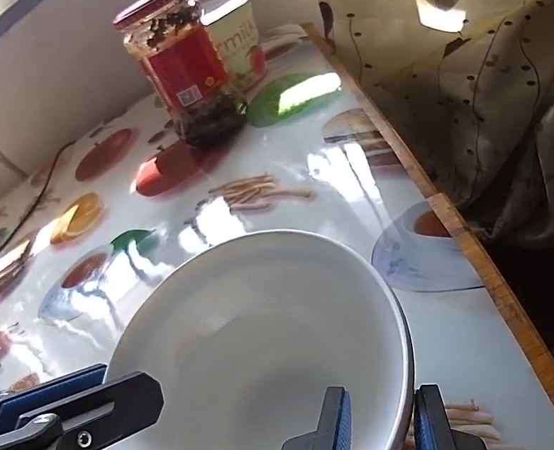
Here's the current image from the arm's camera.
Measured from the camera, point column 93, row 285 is 30.3 cm away.
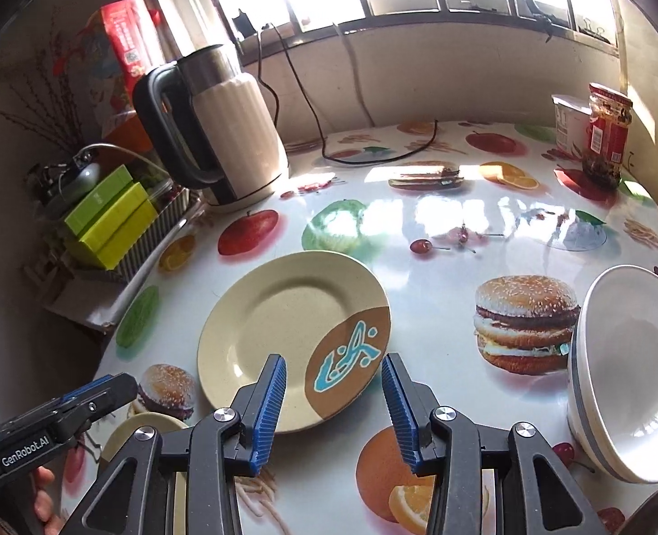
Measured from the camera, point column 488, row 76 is 35.7 cm away.
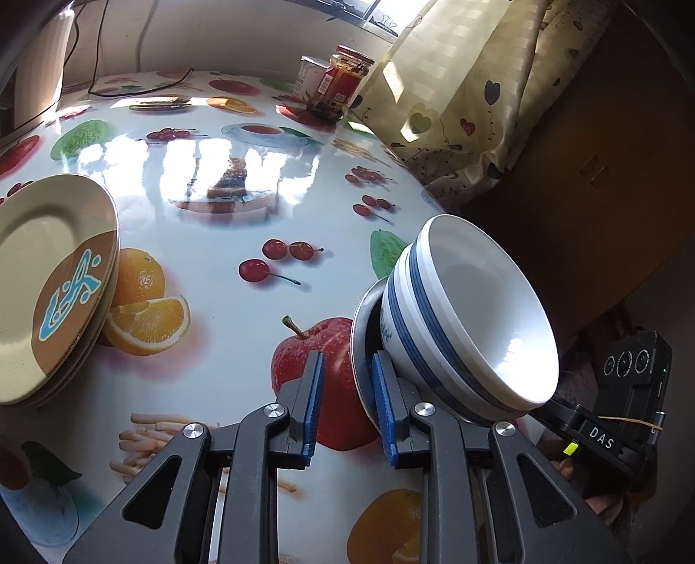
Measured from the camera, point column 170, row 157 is 18.3 cm away.
